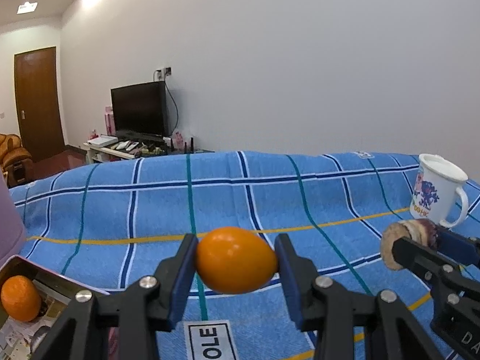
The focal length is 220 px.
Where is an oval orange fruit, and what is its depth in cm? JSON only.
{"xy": [236, 260], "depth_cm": 9.4}
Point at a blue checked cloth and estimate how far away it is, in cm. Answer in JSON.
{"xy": [279, 197], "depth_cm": 30.1}
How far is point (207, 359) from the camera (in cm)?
12.4
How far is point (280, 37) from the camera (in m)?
1.080
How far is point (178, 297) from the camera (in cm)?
7.4
